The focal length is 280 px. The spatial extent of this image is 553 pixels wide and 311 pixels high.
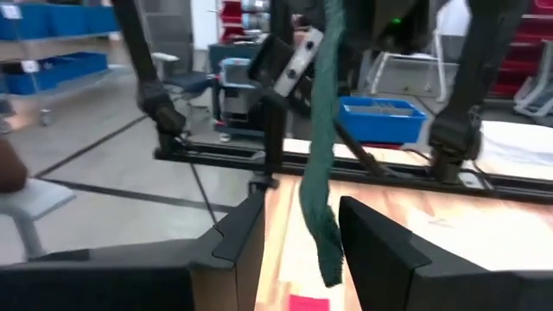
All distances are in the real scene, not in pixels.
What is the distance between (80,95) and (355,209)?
15.000ft

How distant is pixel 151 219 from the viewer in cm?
167.7

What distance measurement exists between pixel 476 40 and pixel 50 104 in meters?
4.267

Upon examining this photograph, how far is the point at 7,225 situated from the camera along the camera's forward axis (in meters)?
1.573

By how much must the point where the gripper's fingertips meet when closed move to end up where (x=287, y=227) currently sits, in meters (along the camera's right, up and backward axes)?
(0.005, -0.097, -0.347)

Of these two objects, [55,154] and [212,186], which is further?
[55,154]

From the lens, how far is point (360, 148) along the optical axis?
562 millimetres

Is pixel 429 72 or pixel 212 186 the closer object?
pixel 212 186

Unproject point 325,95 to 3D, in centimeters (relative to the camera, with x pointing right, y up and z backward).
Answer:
(1.8, 2.3, -10.4)

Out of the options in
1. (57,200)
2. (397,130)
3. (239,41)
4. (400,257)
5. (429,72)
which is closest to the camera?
(400,257)

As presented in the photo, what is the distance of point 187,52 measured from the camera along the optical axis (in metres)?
2.880

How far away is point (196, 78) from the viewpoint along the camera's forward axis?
2.766 metres

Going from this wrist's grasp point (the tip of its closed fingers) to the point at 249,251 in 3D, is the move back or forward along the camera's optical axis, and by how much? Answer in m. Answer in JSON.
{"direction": "back", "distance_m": 0.040}

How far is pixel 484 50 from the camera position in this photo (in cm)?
43.7

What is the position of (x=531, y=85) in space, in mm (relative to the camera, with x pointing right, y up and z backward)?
(2596, 727, -2819)

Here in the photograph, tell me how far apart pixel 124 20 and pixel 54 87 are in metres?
3.419

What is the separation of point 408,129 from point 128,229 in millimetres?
1902

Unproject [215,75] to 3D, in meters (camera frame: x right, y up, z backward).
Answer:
(-0.529, 0.695, -2.372)

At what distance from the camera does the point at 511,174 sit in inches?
24.16

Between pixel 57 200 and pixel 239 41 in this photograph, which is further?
pixel 239 41

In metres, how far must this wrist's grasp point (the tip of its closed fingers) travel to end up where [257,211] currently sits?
0.029

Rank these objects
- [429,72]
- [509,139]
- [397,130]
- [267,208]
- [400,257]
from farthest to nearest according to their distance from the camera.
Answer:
[429,72]
[397,130]
[509,139]
[267,208]
[400,257]

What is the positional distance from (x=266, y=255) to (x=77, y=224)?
1691 mm

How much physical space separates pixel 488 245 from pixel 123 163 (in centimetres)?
239.8

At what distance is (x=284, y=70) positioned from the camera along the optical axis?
0.182m

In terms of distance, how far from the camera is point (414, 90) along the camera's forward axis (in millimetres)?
4593

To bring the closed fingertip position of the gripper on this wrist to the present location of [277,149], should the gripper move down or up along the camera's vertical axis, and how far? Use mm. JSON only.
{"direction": "up", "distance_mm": 35}
